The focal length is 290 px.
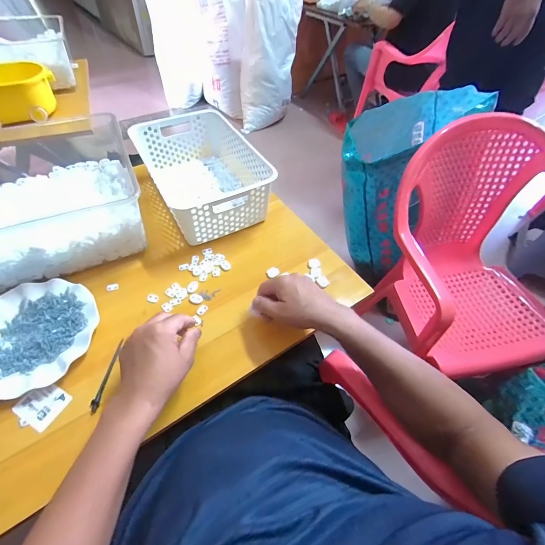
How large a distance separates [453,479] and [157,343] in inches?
15.07

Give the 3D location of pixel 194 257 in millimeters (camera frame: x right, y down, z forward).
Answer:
(-148, -29, 560)

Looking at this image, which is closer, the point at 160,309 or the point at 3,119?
the point at 160,309

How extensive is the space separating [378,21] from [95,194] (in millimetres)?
1595

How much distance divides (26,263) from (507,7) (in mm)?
1258

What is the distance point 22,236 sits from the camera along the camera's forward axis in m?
0.464

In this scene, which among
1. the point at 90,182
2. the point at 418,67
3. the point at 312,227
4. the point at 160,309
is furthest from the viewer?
the point at 312,227

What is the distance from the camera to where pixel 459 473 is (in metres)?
0.331

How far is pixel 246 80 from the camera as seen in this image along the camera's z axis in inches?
66.89

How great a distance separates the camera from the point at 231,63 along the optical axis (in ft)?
5.604

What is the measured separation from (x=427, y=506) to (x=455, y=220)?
72.4 centimetres

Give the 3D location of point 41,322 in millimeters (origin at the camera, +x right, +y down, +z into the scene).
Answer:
(-356, 77, 455)

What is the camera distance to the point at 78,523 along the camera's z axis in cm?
25.3

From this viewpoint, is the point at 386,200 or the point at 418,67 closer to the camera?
the point at 386,200

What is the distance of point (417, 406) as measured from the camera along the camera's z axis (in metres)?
0.358

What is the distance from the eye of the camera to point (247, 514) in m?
0.251

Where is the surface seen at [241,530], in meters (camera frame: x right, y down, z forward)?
(-0.025, 0.213, 0.243)

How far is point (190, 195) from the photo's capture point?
25.51 inches

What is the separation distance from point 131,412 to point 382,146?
90.3 centimetres

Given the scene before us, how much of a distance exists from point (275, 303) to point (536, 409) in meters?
0.626

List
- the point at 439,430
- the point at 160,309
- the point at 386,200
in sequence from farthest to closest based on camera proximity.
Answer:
the point at 386,200 → the point at 160,309 → the point at 439,430

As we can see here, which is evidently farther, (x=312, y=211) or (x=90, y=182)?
(x=312, y=211)

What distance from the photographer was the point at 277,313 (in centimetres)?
40.6
